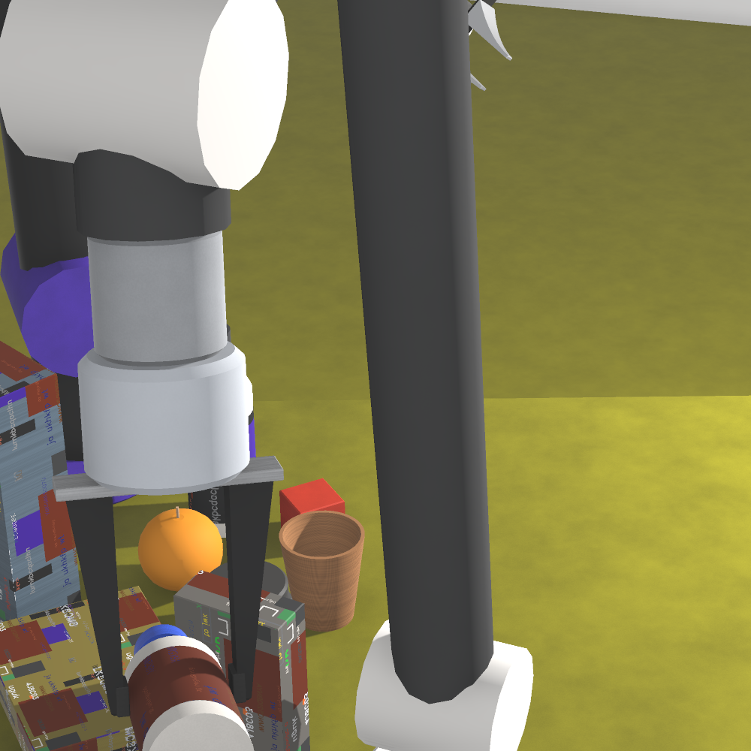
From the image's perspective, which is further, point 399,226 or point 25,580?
point 25,580

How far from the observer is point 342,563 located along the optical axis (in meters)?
1.603

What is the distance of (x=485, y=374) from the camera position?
326.2 cm

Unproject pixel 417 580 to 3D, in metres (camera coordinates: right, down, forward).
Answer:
(0.027, 0.133, 1.293)

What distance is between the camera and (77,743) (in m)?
1.474

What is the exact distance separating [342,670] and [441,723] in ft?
0.824

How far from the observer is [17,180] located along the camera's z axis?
168.2 cm

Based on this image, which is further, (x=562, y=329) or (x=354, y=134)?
(x=562, y=329)

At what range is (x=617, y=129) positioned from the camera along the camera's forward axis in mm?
4139

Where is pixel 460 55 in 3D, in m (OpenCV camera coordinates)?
(0.046, -0.174, 1.081)

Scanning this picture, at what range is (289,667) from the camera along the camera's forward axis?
4.613 ft

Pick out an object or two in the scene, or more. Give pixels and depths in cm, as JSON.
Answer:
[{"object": "cup", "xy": [324, 565], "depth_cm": 159.8}]

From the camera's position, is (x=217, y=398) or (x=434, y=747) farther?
(x=434, y=747)

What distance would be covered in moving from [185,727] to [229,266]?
8.983ft

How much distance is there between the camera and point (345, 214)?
3.800 metres

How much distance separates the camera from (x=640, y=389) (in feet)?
10.539

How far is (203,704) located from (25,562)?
71.7cm

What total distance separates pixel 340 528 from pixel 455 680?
12.90 inches
